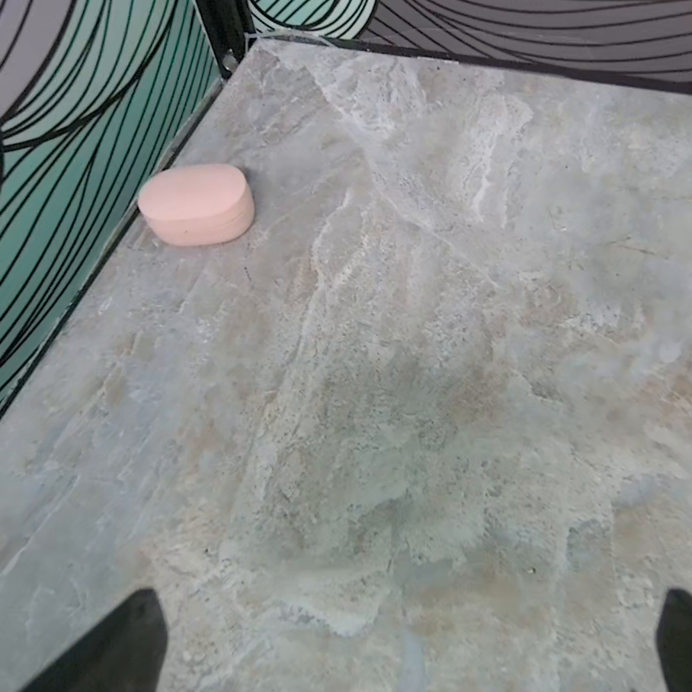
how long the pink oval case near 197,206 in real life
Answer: Estimated 5.9 centimeters.
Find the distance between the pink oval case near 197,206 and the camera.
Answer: Approximately 27.9 centimeters.
